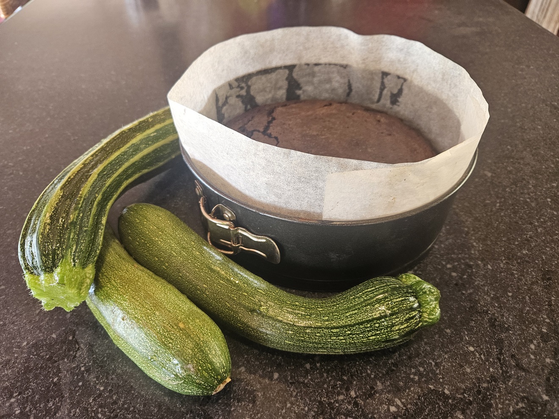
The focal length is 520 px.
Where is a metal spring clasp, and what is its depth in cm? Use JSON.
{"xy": [232, 233], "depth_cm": 32.8}
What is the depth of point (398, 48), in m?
0.42
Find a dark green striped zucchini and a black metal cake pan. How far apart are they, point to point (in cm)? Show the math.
Dark green striped zucchini: at (272, 304), depth ~ 30.2 cm
Black metal cake pan: at (319, 239), depth ~ 30.6 cm
Difference across the image ~ 4.6 cm
Depth difference = 30.6 - 30.2 = 0.4 cm
Total distance = sqrt(difference across the image**2 + depth difference**2) = sqrt(4.6**2 + 0.4**2) = 4.6 cm
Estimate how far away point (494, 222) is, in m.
0.40
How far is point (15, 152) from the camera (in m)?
0.47
